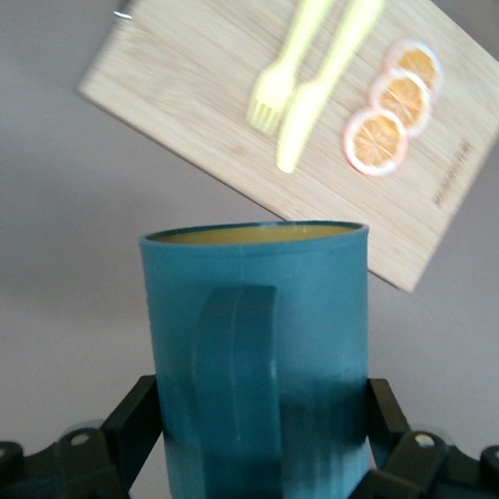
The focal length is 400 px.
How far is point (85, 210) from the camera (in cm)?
31.6
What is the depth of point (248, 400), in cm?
9.6
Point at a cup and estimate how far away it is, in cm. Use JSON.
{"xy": [257, 306], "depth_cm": 10.0}
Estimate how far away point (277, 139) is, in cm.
33.5
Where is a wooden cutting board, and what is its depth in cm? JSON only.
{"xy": [176, 70], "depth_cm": 30.9}
